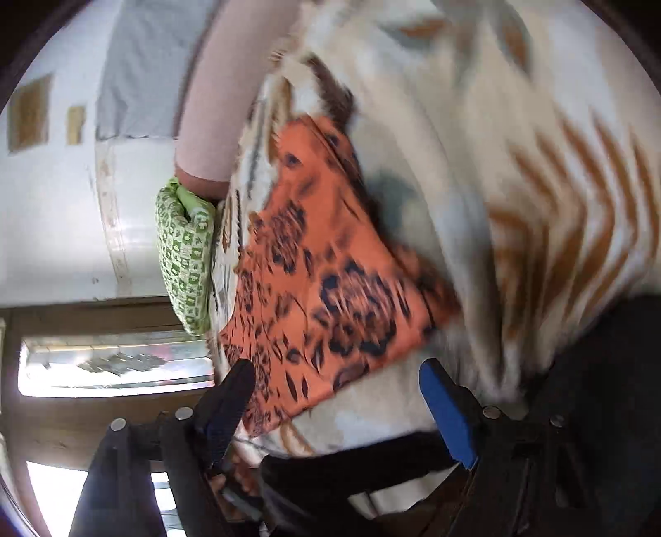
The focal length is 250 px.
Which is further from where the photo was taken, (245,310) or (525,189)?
(245,310)

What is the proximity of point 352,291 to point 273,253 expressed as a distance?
142 millimetres

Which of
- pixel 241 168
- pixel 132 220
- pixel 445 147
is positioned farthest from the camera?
pixel 132 220

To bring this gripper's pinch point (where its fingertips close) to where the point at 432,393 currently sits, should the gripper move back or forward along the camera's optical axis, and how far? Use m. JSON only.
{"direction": "back", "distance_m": 0.034}

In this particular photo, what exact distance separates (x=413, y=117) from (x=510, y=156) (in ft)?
0.190

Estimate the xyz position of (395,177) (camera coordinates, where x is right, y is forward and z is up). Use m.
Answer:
(0.041, 0.153, 0.075)

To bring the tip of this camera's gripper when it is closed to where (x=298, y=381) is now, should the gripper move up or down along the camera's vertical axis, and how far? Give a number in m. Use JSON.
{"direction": "down", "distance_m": 0.050}

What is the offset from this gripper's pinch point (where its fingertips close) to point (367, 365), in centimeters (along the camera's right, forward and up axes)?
(2.0, 2.7, -1.1)

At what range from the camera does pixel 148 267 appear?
119.9 cm

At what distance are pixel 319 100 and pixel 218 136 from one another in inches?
19.34

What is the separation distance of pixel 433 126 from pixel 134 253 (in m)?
1.514

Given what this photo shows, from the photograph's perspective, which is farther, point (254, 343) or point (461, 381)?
point (254, 343)

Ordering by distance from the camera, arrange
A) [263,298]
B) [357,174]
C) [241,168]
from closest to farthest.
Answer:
[357,174] < [263,298] < [241,168]

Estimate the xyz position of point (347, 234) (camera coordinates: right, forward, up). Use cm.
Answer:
(0.8, 16.3, 3.7)

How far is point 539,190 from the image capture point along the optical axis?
0.257 ft

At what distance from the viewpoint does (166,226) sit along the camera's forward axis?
690mm

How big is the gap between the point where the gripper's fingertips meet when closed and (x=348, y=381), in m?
0.052

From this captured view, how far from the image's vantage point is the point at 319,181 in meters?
0.189

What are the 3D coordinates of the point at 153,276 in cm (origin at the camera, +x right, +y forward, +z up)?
(-110.6, 126.3, 8.3)

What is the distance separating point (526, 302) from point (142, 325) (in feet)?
5.312

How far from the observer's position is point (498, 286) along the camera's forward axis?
0.103 meters

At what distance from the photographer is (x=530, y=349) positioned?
0.089 m

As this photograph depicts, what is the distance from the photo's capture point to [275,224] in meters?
0.269

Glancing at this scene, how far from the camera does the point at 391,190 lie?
158 mm

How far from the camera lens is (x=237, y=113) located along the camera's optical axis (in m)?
0.518

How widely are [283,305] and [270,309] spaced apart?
0.123 feet

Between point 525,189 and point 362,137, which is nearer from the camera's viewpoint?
point 525,189
